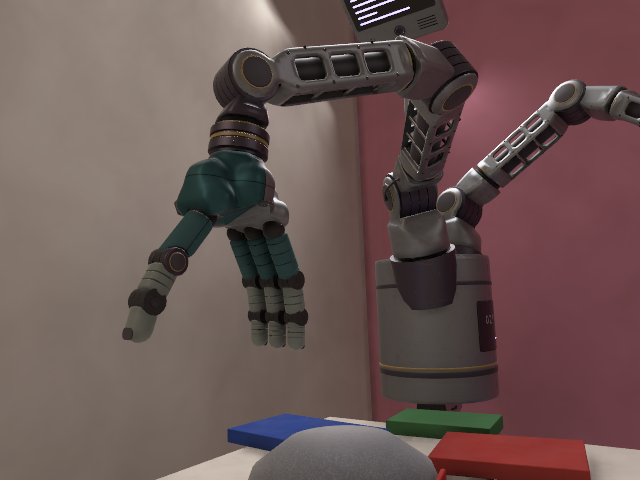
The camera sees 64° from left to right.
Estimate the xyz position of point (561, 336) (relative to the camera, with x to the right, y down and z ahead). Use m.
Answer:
(1.071, 0.428, 2.282)

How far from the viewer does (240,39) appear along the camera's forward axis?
2.187 metres

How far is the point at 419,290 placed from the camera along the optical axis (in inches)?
55.61

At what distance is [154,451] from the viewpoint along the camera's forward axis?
1.632 meters

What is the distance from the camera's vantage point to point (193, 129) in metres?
1.911

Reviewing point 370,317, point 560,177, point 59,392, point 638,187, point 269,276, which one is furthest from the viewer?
point 370,317

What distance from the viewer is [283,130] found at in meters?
2.375

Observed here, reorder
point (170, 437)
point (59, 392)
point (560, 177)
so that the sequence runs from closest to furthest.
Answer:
1. point (59, 392)
2. point (170, 437)
3. point (560, 177)

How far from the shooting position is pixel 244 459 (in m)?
0.921

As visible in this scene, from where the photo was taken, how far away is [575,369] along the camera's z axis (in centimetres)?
224.0

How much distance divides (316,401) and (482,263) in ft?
3.997

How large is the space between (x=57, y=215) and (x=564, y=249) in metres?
2.027

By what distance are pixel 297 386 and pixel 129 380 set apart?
2.839ft

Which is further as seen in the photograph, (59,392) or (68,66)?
(68,66)

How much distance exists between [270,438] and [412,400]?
0.579m

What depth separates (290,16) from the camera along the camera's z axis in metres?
2.518

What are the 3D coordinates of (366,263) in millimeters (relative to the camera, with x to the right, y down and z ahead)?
(260, 131, 2871)

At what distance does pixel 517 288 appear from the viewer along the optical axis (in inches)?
94.67

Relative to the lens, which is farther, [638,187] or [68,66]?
[638,187]

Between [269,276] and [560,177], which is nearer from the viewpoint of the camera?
[269,276]

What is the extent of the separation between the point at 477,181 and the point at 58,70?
1.326 m

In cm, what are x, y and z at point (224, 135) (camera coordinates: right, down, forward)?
(-12.8, -14.0, 68.9)

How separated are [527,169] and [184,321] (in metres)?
1.698
